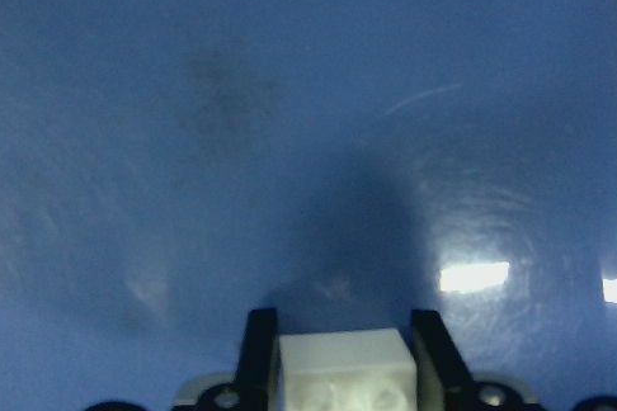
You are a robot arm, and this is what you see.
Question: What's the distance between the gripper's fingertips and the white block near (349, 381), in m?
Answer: 0.021 m

